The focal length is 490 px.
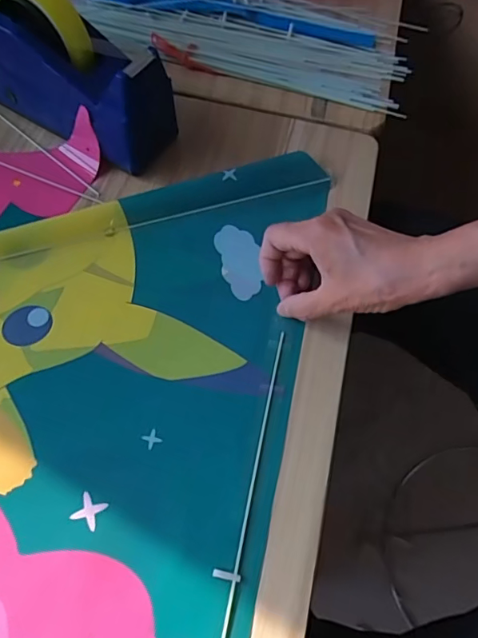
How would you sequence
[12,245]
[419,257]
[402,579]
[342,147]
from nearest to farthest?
[419,257] < [12,245] < [342,147] < [402,579]

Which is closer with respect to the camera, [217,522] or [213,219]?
[217,522]

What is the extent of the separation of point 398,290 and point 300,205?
6.41 inches

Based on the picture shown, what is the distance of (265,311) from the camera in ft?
1.30

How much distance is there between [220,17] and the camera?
1.794 ft

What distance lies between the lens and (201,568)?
31.5 centimetres

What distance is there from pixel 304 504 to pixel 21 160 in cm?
37.4

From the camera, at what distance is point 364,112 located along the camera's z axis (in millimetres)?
496

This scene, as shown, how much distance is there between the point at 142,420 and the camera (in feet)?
1.16

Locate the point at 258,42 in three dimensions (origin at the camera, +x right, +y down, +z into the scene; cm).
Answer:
(2.2, -30.7, 53.5)

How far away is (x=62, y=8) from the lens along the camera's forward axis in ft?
1.26

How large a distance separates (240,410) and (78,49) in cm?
32.3

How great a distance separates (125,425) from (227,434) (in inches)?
2.85

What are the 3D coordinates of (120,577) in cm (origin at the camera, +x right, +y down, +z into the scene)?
(-7.3, 15.9, 31.0)

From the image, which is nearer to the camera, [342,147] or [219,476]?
[219,476]

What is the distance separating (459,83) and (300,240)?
0.49m

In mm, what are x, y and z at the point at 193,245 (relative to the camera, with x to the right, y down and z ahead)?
(-39, -64, 420)

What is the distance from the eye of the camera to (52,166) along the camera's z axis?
0.45 meters

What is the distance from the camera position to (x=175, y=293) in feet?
1.32

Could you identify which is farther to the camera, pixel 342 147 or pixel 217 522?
pixel 342 147

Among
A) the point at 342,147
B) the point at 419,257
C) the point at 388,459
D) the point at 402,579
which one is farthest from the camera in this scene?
the point at 388,459

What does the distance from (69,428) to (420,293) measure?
253 millimetres

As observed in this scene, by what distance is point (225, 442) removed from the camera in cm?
35.2
